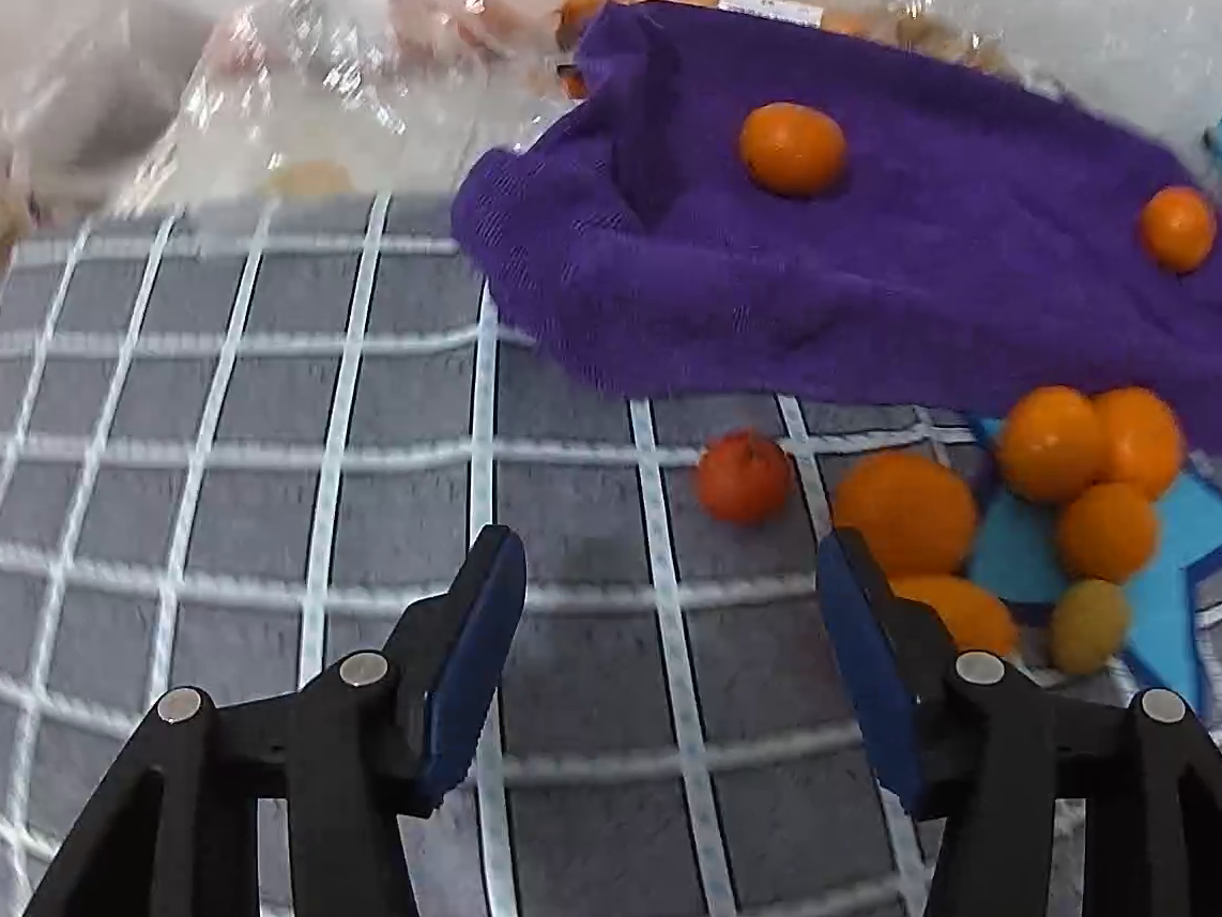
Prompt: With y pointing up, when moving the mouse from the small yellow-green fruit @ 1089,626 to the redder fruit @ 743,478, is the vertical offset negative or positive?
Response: positive

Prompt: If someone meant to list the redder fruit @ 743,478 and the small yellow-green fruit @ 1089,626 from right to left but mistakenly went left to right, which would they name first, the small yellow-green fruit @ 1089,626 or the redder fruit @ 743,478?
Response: the redder fruit

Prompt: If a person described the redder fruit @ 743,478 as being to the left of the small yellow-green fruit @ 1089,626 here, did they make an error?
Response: no

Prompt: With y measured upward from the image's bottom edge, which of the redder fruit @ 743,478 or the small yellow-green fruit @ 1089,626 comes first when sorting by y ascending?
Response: the small yellow-green fruit

